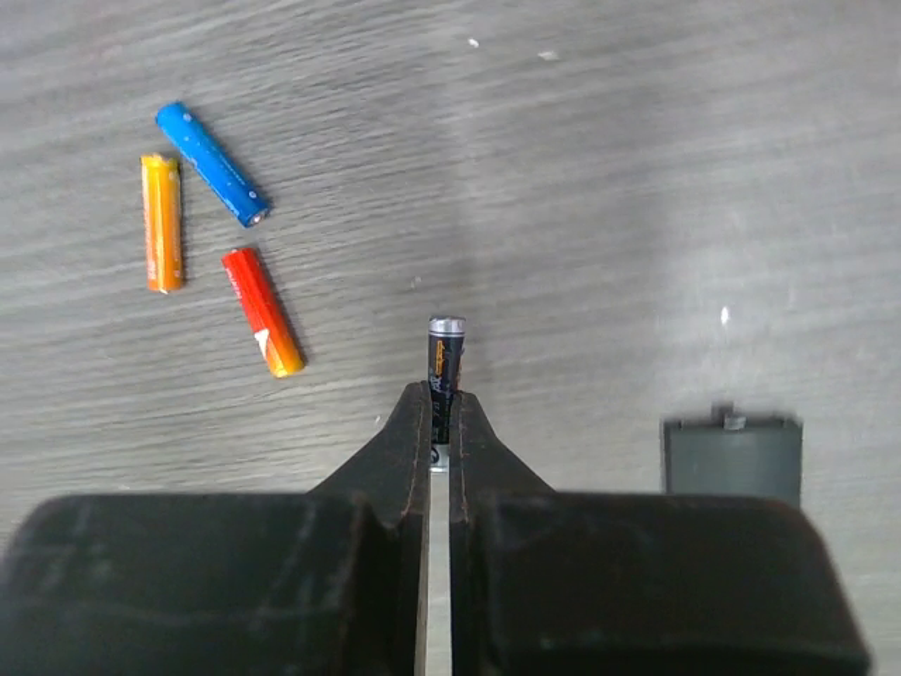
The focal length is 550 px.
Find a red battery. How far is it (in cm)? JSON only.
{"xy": [251, 288], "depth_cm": 17.3}
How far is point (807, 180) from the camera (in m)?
0.151
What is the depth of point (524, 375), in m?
0.174
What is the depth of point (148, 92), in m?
0.174
